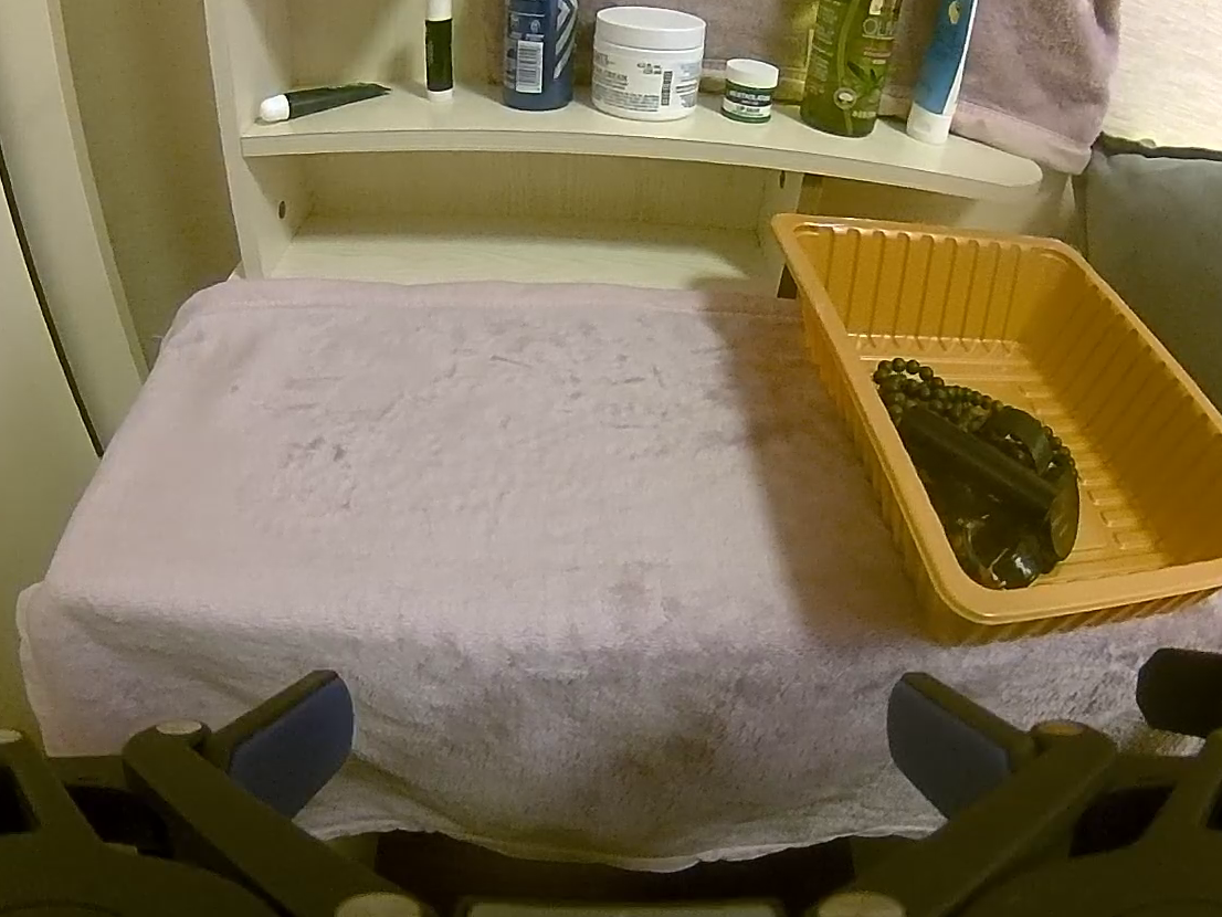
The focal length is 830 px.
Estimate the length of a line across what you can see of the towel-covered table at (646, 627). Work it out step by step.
Real span ≈ 31.8 cm
Opposite edges: (644, 868), (651, 288)
Span in the image = √((651 - 644)² + (868 - 288)²) = 580 px
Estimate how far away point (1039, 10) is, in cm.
41.8
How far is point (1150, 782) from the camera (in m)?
0.072
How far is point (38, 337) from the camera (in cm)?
49.3
